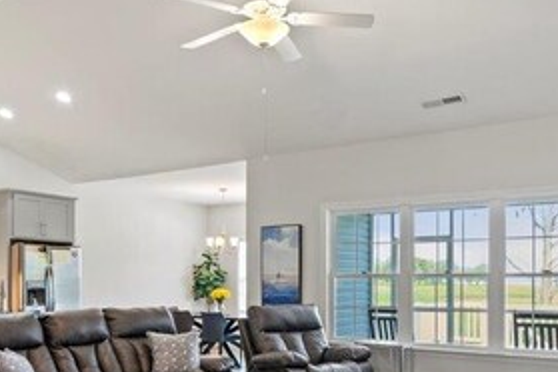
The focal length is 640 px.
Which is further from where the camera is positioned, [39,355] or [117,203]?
[117,203]

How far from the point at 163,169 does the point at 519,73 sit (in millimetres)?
4637

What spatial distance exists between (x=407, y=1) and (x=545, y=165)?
208cm

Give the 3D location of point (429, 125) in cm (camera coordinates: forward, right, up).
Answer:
(620, 142, 55)

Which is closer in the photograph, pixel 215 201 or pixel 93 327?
pixel 93 327

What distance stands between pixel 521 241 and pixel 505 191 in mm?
479

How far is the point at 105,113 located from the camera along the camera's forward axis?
7.23 meters

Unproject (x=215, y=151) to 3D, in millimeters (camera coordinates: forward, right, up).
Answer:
(7524, -746, 375)

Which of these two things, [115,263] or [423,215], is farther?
[115,263]

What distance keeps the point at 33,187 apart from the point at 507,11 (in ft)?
22.0

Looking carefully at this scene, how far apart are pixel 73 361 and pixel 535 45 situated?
163 inches

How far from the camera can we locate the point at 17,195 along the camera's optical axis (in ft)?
27.0

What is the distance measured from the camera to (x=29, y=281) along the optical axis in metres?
8.08

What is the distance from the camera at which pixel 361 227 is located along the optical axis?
6790 mm

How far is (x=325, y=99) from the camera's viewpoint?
610 cm

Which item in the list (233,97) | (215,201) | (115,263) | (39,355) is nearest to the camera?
(39,355)

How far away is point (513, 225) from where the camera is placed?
19.3 feet

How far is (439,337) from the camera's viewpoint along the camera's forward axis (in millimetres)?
6142

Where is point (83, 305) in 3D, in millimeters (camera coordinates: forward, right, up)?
(9372, -2940, -1800)

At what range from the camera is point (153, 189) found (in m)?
10.4

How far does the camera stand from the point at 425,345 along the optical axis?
6165mm

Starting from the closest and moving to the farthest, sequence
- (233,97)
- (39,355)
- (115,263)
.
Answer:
(39,355) → (233,97) → (115,263)

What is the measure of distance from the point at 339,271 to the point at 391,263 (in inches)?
23.8
